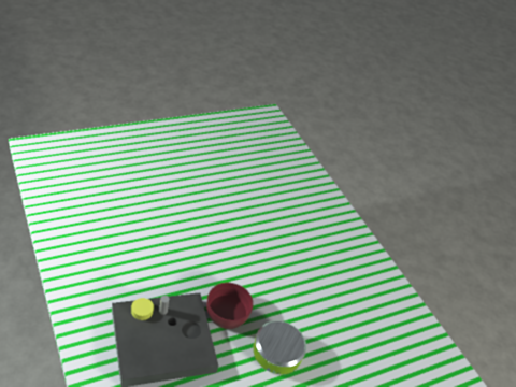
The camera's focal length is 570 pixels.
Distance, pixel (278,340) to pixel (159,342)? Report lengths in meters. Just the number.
0.20
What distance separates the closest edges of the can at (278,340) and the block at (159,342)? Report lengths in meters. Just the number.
0.07
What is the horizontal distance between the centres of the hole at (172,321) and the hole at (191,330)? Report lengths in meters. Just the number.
0.03
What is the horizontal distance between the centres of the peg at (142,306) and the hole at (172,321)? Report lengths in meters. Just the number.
0.05
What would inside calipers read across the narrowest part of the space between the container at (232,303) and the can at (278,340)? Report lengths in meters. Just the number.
0.03
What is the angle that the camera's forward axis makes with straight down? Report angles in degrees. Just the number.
47
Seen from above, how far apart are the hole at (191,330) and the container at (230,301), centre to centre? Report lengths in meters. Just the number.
0.09
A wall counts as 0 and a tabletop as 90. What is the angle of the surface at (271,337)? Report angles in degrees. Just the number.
90
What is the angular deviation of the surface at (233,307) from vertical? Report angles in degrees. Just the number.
90
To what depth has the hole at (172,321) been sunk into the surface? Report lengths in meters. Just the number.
0.02
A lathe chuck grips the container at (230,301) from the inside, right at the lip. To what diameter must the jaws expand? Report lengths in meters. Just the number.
0.08
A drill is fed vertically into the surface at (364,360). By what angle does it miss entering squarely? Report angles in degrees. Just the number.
0
